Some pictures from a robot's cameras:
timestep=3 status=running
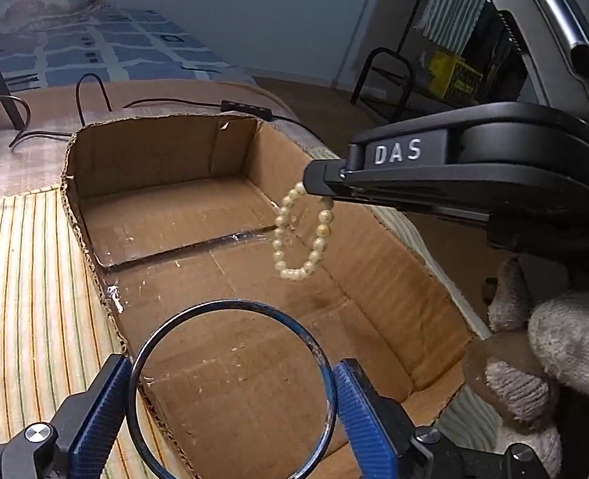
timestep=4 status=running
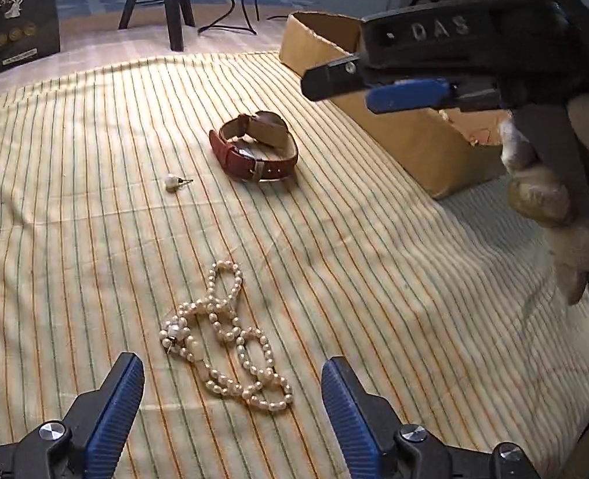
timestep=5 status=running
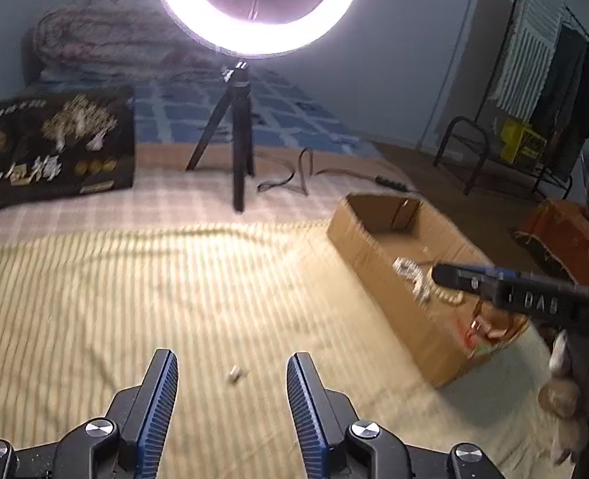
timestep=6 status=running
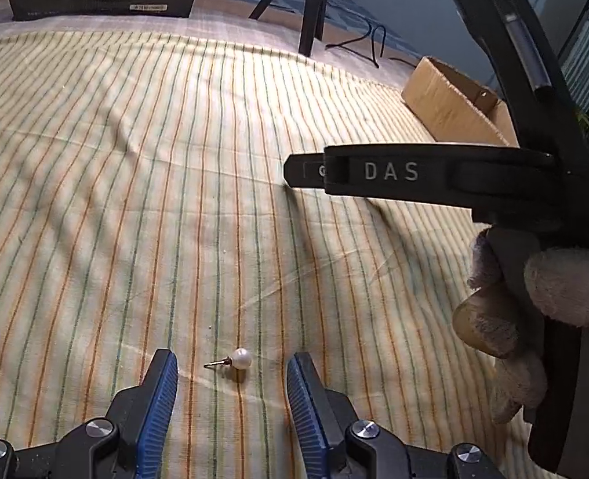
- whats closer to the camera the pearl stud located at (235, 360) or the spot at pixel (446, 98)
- The pearl stud located at (235, 360)
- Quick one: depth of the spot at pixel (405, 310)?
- About 18.0 cm
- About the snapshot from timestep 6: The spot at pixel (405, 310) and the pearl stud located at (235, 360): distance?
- About 9.6 cm
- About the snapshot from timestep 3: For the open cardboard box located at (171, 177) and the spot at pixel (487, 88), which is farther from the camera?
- The spot at pixel (487, 88)
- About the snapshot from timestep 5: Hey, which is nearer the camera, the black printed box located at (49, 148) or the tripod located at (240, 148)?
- The black printed box
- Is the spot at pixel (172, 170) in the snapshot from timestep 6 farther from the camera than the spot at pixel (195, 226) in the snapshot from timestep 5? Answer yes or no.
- No
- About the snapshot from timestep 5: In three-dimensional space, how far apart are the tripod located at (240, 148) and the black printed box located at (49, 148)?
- About 25.7 cm
